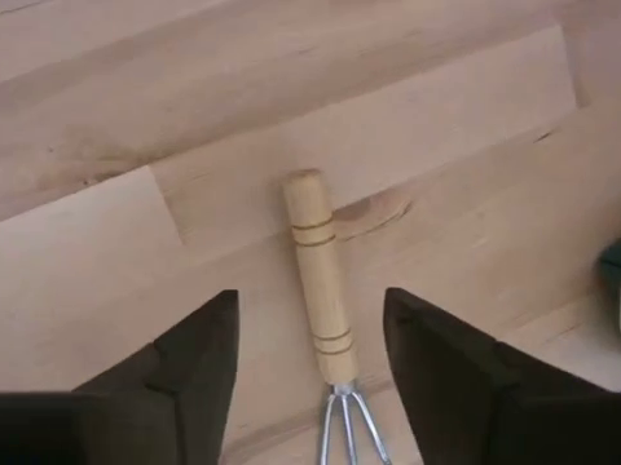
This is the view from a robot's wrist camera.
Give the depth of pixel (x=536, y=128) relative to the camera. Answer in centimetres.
20.1 cm
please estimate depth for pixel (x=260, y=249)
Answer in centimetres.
17.6 cm
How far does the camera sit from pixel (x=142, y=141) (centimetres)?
15.7 cm
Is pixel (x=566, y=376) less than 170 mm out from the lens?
yep
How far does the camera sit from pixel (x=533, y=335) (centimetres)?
22.1 cm
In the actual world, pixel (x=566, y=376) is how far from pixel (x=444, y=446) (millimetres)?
25 mm
